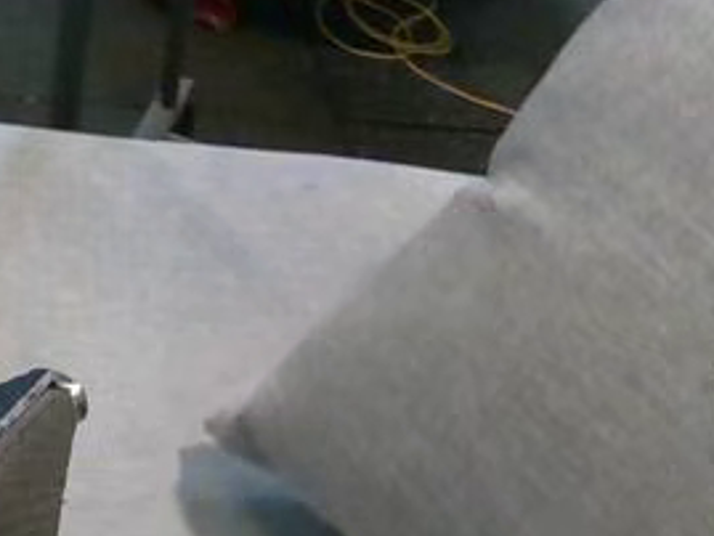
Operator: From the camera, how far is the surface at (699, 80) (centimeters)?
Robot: 31.9 centimeters
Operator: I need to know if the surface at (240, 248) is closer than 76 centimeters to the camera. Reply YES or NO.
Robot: YES
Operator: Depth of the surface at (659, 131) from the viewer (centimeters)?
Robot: 31.9 centimeters
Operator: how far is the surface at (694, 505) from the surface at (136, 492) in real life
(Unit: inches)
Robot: 8.4 inches
